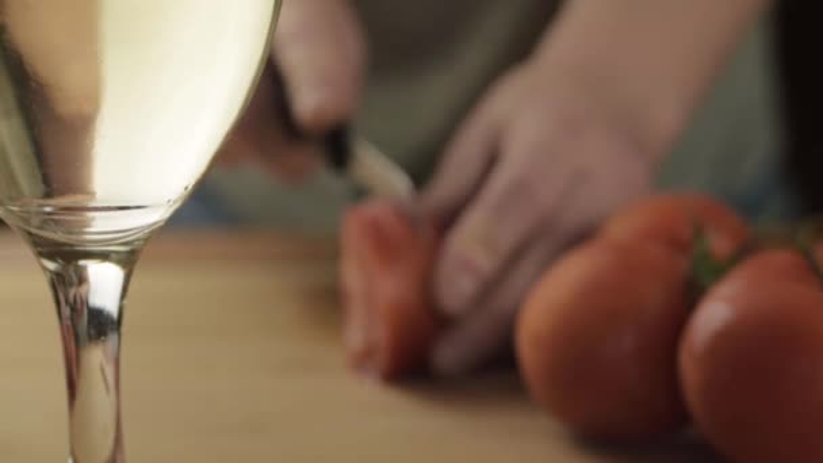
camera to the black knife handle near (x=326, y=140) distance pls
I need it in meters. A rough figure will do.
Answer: It's about 0.78 meters away.
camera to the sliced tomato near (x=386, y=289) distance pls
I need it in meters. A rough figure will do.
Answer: It's about 0.68 meters away.
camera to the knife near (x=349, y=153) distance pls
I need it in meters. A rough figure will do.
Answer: It's about 0.79 meters away.
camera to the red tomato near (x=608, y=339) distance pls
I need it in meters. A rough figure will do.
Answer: It's about 0.59 meters away.
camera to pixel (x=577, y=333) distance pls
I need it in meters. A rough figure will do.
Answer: It's about 0.60 meters away.
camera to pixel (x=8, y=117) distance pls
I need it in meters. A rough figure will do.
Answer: It's about 0.46 meters away.
